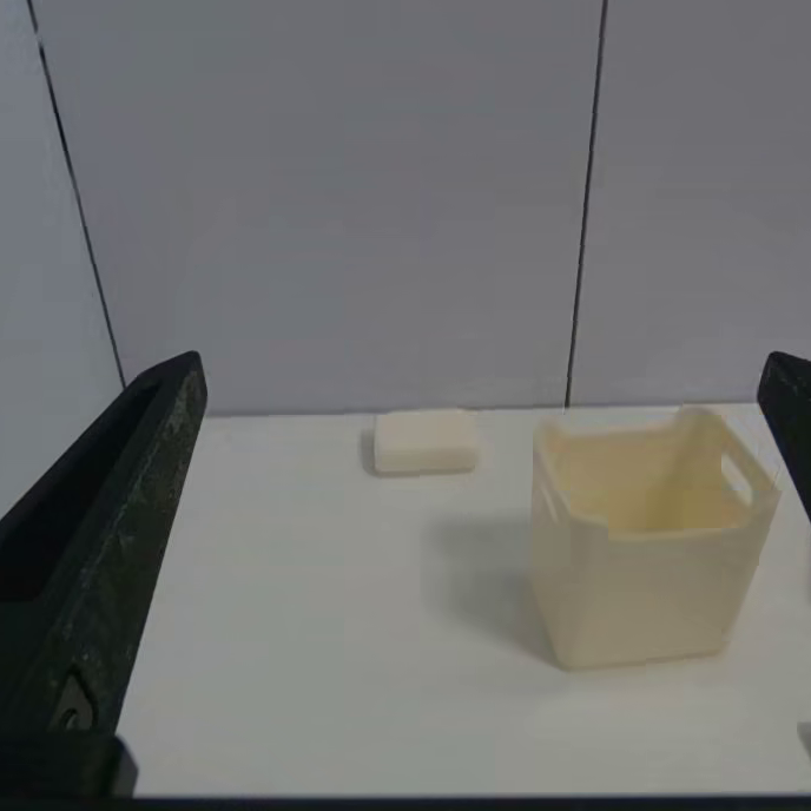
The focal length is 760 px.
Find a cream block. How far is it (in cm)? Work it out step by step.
Position in the image: (426, 440)
Edges: (368, 445), (478, 440)
Size in pixels = √((478 - 368)² + (445 - 440)²) = 110 px
Physical size ≈ 8.8 cm
Distance = focal length × physical size / size in pixels = 760 × 8.8 / 110 = 60.8 cm
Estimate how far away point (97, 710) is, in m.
0.078
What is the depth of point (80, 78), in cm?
55.2
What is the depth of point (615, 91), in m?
0.558
